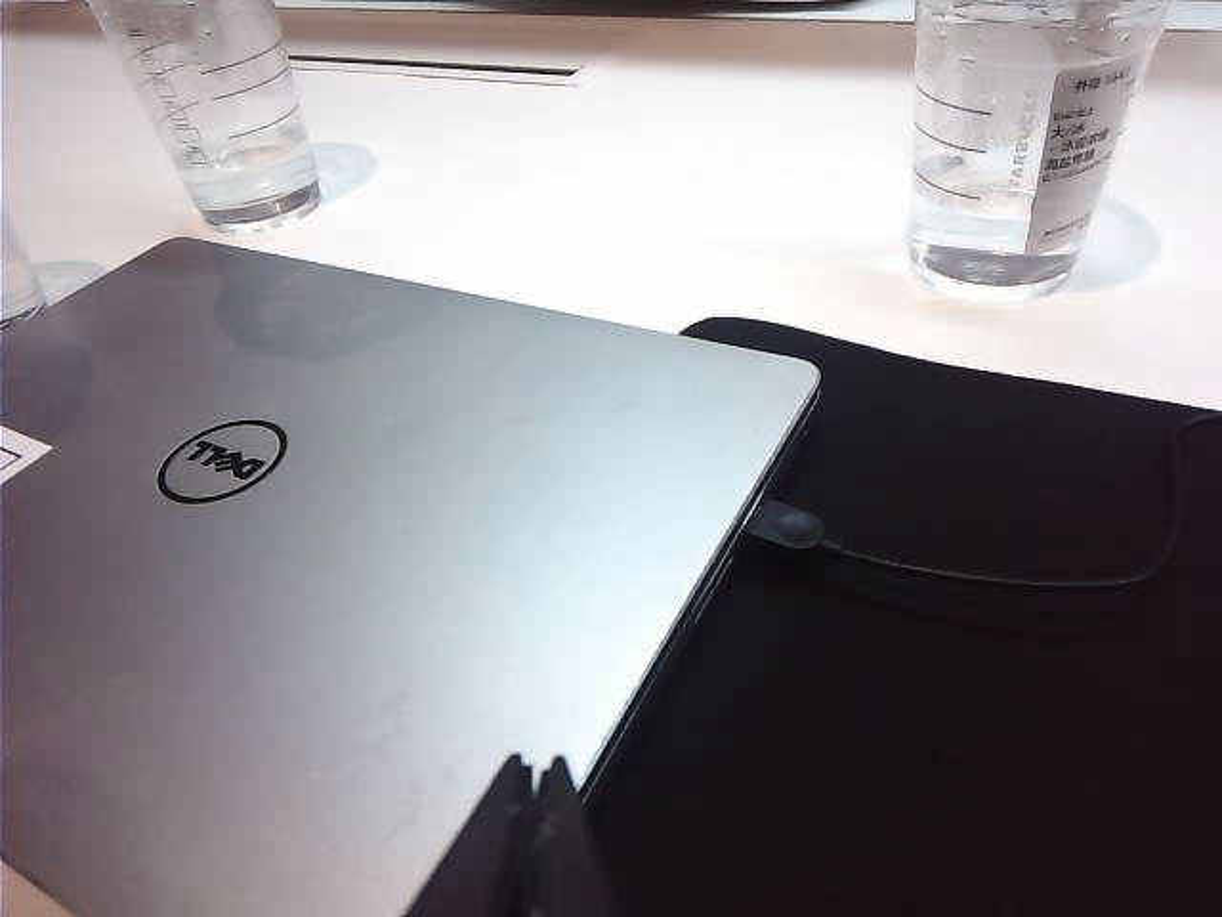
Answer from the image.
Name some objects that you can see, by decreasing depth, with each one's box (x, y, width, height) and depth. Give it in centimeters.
- clear plastic cup: [0, 212, 46, 119], 42.8 cm
- clear plastic cup: [88, 0, 231, 231], 41.3 cm
- clear plastic cup: [909, 0, 260, 302], 29.5 cm
- black usb cable: [747, 413, 475, 177], 24.3 cm
- silver laptop: [2, 241, 815, 676], 24.1 cm
- black desk mat: [592, 319, 630, 598], 20.5 cm

